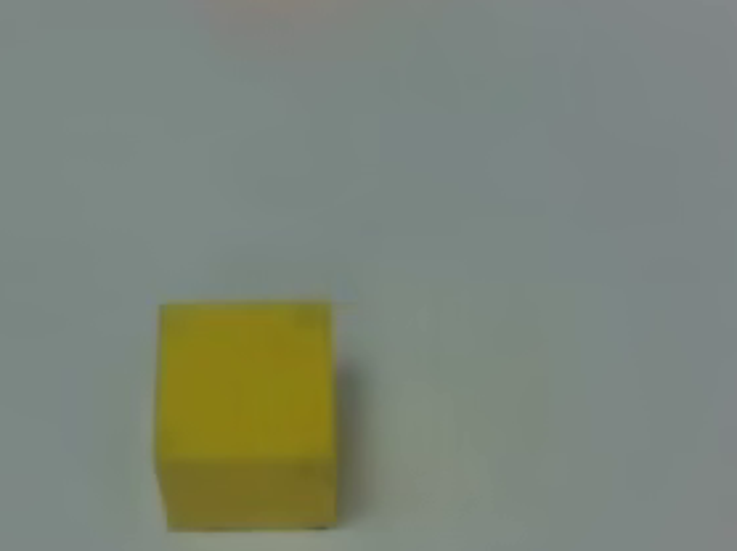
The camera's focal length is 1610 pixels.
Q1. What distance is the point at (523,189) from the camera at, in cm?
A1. 44.1

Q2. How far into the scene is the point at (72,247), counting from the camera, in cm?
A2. 42.6

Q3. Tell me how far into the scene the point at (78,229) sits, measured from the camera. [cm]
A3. 42.9

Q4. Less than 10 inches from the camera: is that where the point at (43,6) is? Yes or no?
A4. No

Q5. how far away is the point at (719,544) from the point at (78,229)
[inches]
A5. 7.1

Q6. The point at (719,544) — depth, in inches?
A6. 15.1

